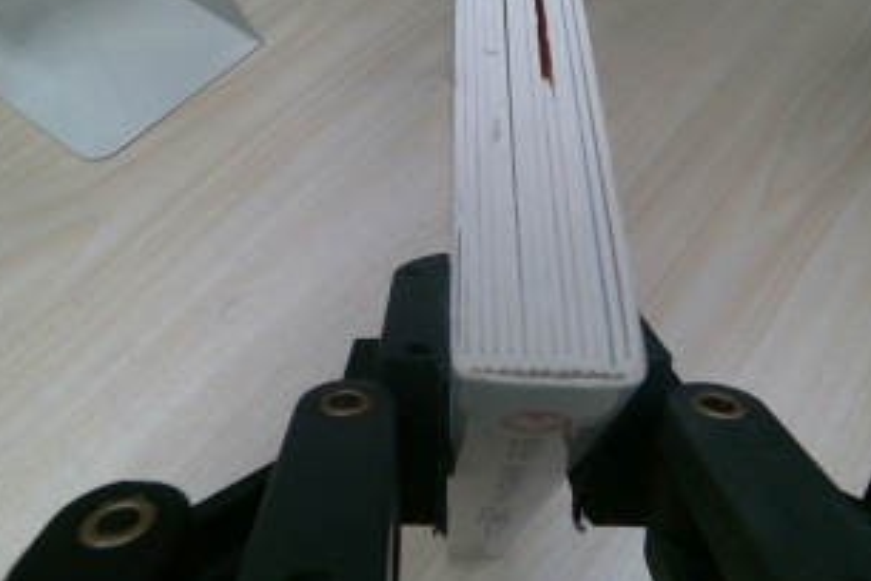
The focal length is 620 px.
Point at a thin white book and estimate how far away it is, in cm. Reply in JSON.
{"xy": [550, 368], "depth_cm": 6.3}
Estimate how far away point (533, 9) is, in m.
0.094
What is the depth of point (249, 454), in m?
0.174
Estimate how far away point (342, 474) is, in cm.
6.2
